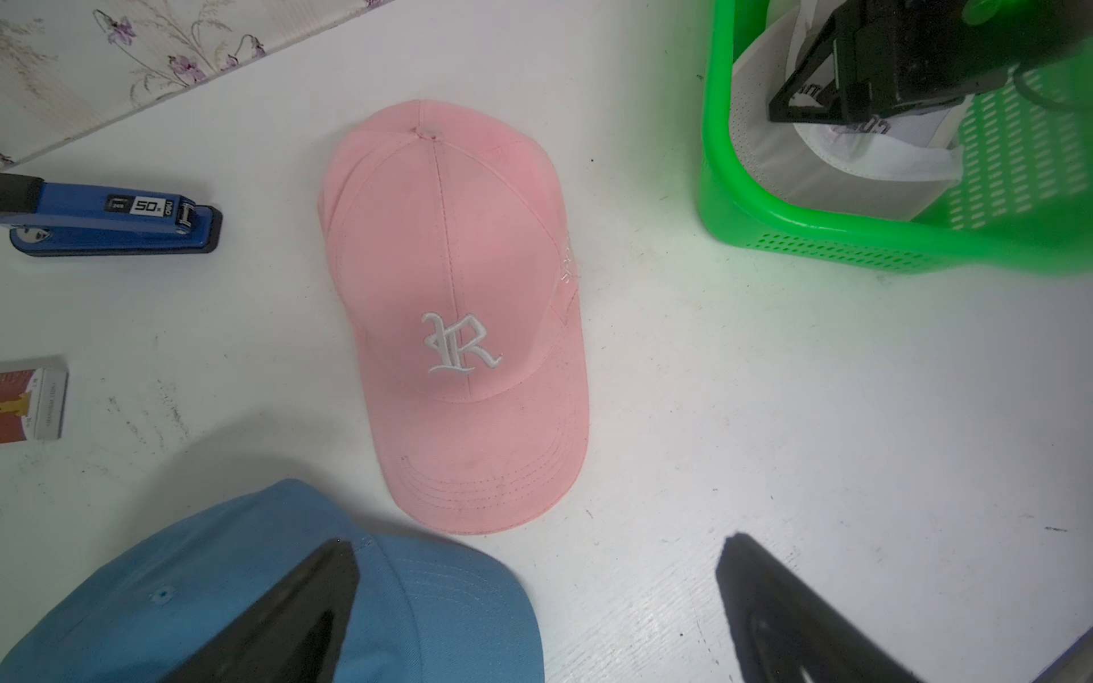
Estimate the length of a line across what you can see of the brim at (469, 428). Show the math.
Real size ≈ 15.4 cm
Opposite edges: (376, 447), (588, 405)
Size in the image = √((588 - 376)² + (447 - 405)²) = 216 px
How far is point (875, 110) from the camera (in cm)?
22.8
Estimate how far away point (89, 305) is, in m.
0.300
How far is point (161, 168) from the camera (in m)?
0.327
